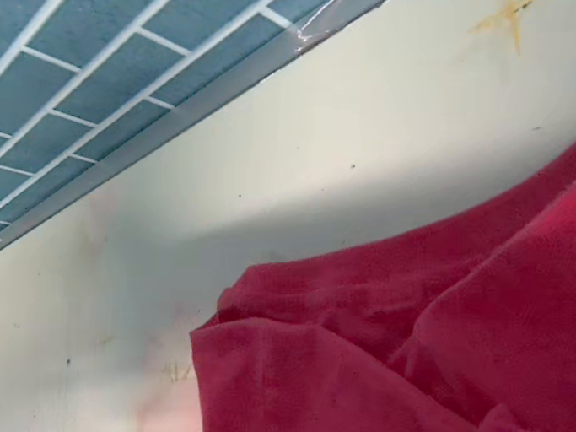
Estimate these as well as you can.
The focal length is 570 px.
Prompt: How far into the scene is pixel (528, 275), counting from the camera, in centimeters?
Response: 17.5 cm.

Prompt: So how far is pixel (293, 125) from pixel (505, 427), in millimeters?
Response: 183 mm.

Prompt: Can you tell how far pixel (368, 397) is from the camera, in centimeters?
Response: 21.3 cm.

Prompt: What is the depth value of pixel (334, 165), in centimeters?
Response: 27.6 cm.

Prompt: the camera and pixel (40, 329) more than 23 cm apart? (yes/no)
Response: Yes.

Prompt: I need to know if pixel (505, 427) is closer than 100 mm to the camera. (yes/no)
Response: No.

